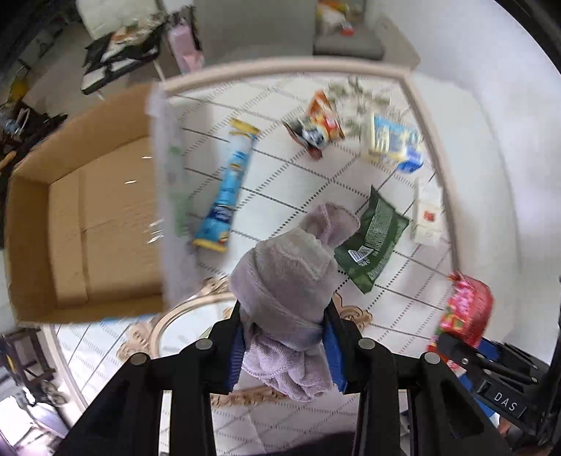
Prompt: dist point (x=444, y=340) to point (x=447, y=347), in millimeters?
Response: In the real scene, point (x=444, y=340) and point (x=447, y=347) are separated by 10 mm, point to point.

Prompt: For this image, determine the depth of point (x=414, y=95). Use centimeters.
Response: Looking through the camera, point (x=414, y=95) is about 33.1 cm away.

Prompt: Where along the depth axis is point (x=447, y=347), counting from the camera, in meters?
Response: Point (x=447, y=347) lies at roughly 0.123 m from the camera.

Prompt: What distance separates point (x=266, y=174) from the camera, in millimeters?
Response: Along the camera's viewing axis, point (x=266, y=174) is 291 mm out.

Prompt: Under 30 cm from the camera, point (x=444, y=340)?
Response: yep

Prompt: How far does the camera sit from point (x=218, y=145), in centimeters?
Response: Point (x=218, y=145) lies at roughly 29.0 cm from the camera.

